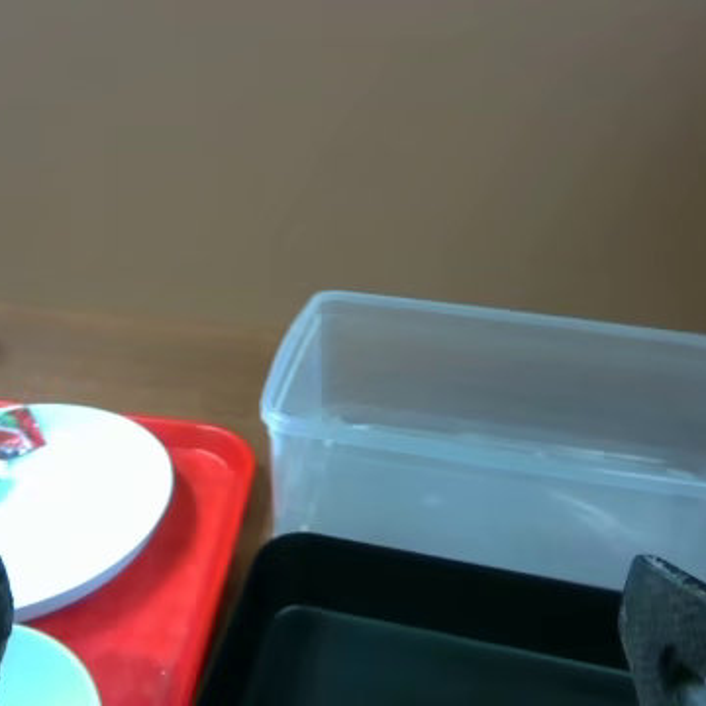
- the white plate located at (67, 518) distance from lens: 36.7 centimetres.
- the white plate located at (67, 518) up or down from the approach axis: Down.
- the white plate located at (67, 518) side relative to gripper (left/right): Left.
